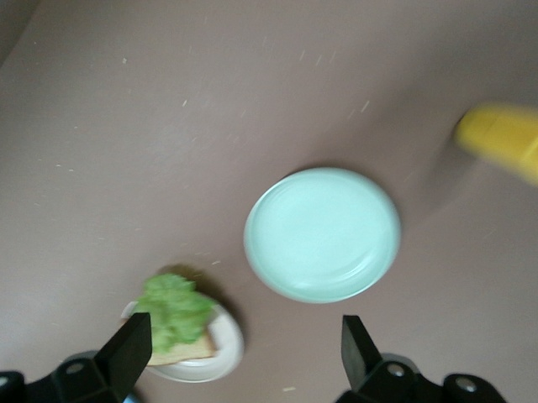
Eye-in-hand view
how much to nudge the hand left or right for the lettuce at 172,309
In mm, please. Answer in a sentence. To be in line with the lettuce at 172,309, the fingertips should slide 136 millimetres left.
How far does the TCP still need to travel forward to reach the level of the beige plate at 229,353 in mm? Answer in a sentence. Measured along the approach axis, the fingertips are short of the beige plate at 229,353 by 357 millimetres.
Would you need to slide right to line up with the beige plate at 229,353? True or false? False.
